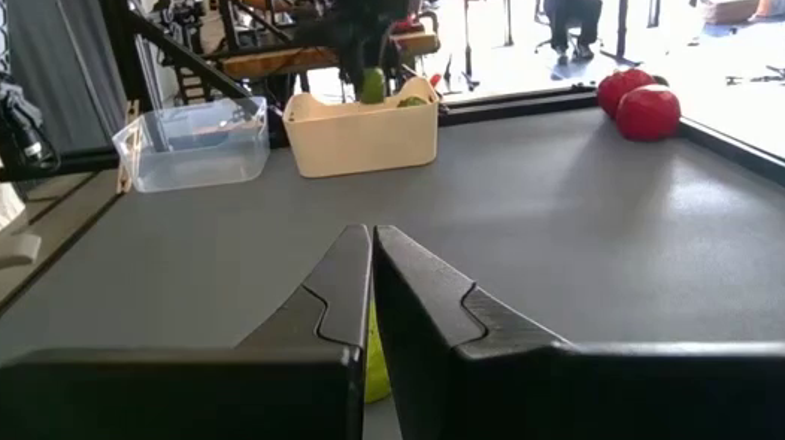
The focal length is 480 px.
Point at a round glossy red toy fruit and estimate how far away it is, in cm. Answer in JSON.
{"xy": [649, 109], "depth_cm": 55.2}
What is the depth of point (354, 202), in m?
0.549
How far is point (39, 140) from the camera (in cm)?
62.7
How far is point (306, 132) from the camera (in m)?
0.592
